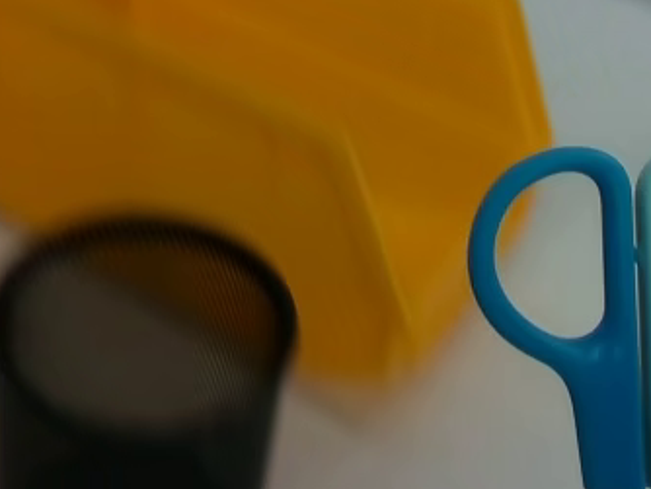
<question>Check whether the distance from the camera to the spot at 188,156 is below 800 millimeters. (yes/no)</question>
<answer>Yes.</answer>
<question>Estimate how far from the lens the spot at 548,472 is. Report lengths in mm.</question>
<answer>About 490 millimeters.</answer>
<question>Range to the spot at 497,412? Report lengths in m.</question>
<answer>About 0.512 meters.</answer>
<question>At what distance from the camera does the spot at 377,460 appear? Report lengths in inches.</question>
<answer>About 19.0 inches.</answer>
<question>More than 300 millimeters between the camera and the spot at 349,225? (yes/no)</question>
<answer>Yes.</answer>
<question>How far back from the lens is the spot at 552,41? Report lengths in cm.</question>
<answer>About 73.8 centimeters.</answer>
